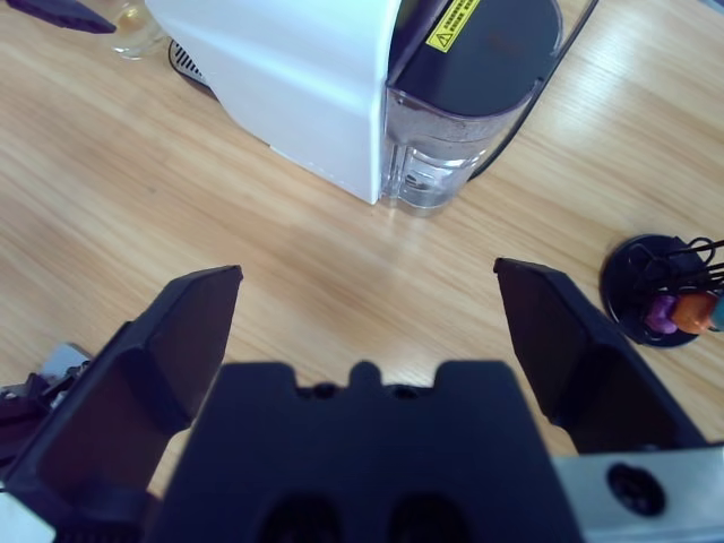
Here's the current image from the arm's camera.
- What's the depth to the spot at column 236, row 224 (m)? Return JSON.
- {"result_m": 0.339}
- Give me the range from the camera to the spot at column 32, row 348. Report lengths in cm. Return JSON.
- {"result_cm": 32.4}
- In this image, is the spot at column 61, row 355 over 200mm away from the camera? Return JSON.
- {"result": true}
